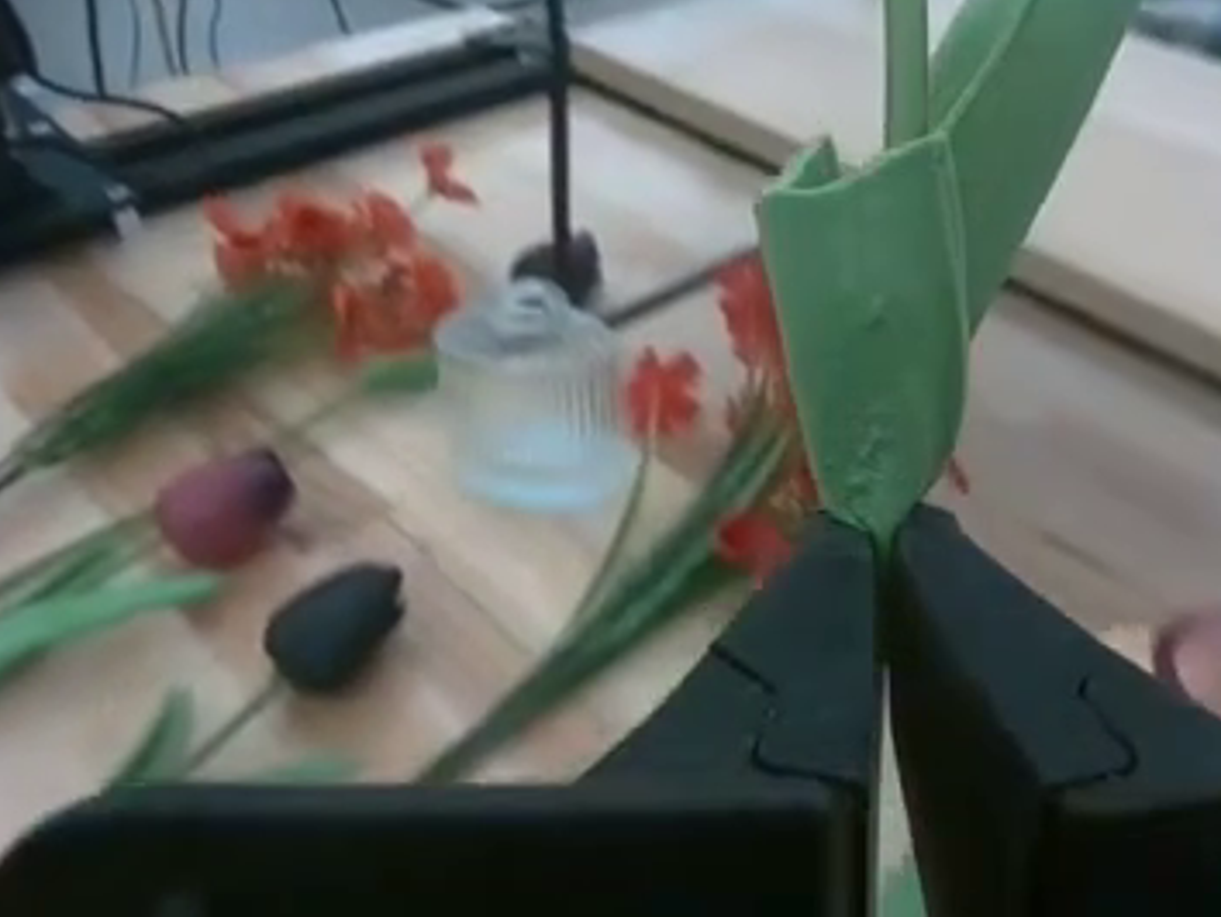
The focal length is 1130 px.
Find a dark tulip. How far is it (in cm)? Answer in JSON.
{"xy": [336, 618], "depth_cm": 35.0}
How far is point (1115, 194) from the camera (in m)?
0.350
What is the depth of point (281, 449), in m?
0.454
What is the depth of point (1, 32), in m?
0.515
